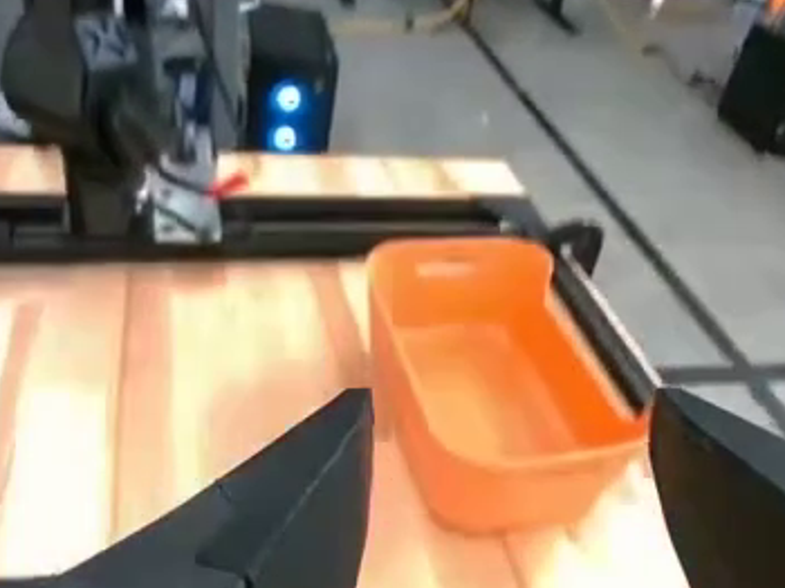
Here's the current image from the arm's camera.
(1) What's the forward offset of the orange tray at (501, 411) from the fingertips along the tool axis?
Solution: around 35.8 cm
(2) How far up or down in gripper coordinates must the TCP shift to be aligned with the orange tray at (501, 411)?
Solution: down by 19.8 cm
